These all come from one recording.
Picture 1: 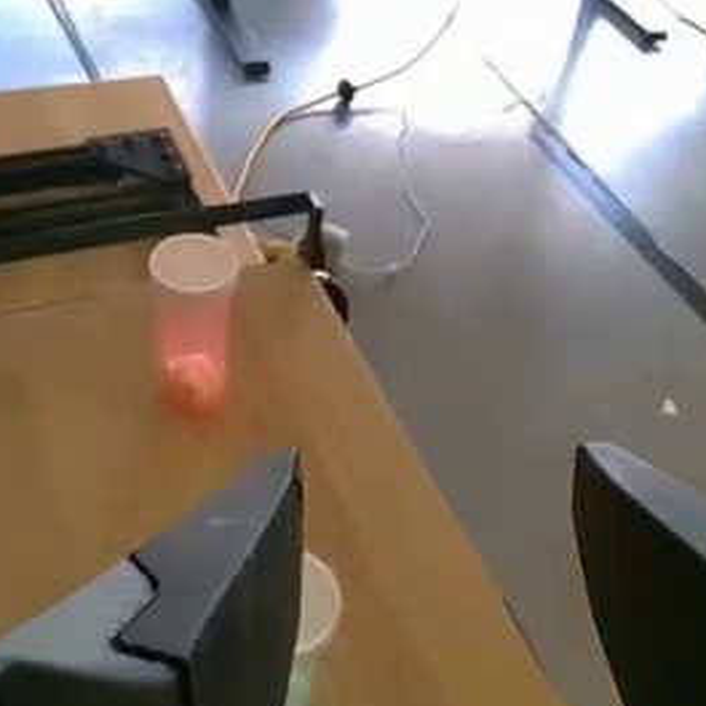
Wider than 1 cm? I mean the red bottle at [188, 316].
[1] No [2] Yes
2
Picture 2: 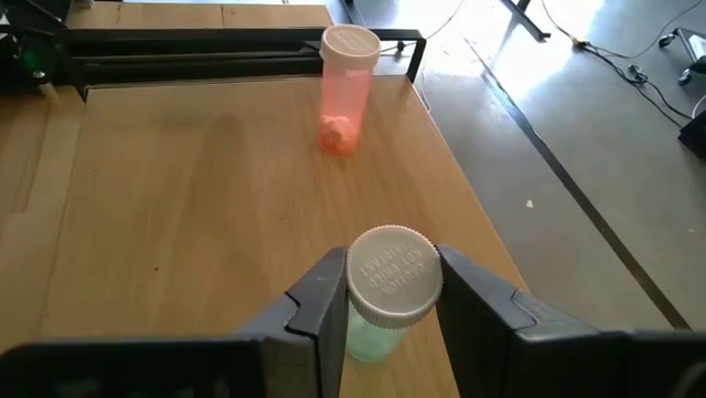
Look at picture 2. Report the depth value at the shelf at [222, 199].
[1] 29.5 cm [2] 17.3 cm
2
